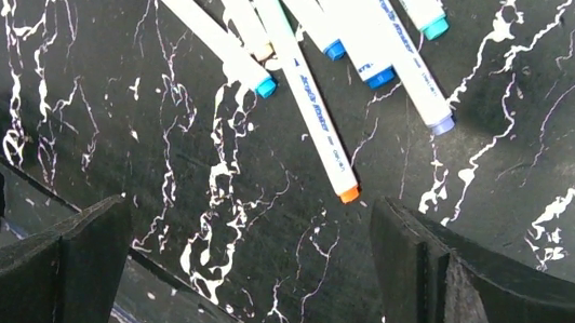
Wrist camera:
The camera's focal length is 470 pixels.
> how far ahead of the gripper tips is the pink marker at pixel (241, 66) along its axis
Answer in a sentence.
Moving straight along its axis, the tool tip reaches the level of the pink marker at pixel (241, 66) after 12.3 cm.
